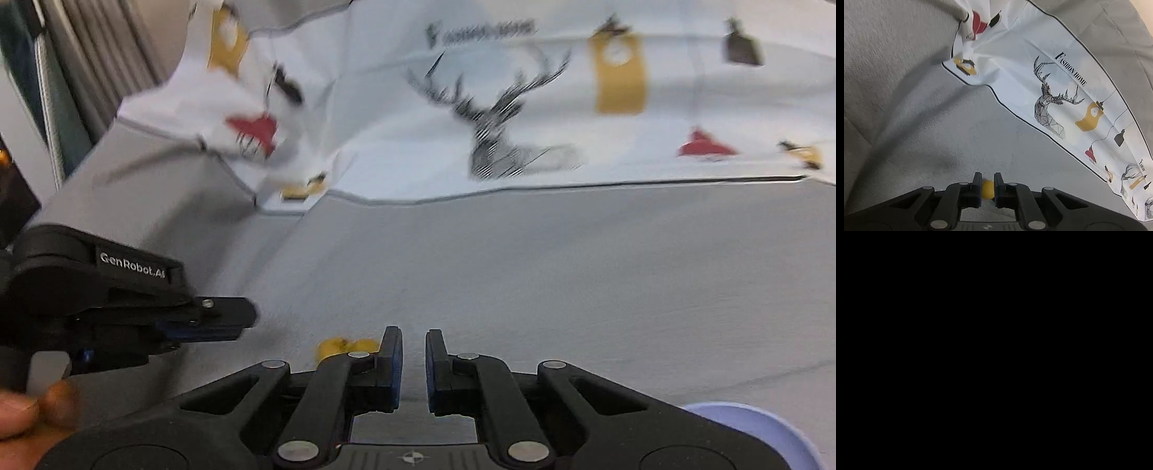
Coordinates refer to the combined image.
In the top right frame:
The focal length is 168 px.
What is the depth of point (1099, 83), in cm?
39.1
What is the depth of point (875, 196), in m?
0.15
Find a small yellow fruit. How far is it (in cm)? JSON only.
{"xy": [988, 189], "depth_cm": 22.5}
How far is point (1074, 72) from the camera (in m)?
0.39
